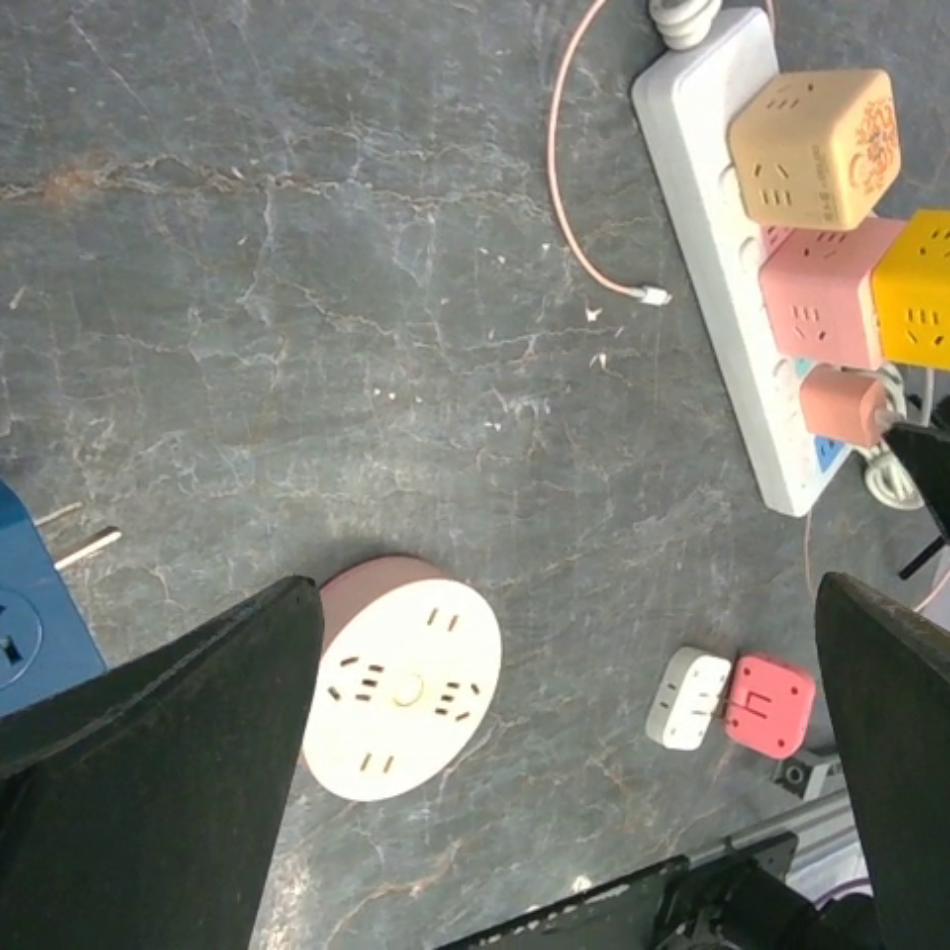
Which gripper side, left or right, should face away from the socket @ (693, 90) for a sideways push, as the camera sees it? Left.
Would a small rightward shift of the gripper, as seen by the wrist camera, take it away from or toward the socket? Toward.
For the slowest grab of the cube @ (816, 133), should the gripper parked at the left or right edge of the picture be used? Left.
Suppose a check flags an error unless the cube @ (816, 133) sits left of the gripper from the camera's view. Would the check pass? No.
